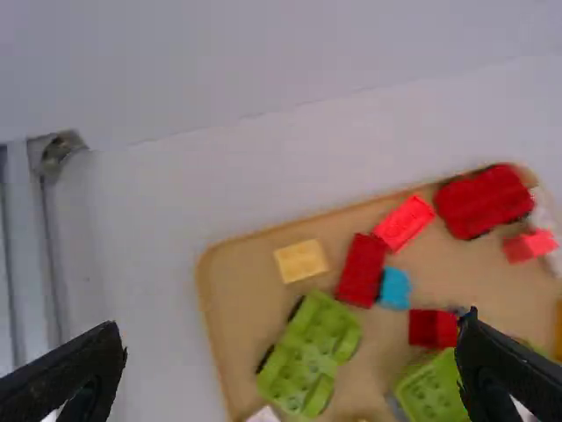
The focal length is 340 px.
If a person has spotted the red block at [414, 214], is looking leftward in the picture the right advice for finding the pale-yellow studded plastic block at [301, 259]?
yes
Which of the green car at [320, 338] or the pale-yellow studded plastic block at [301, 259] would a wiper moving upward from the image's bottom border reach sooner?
the green car
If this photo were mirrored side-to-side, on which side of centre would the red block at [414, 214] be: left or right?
left
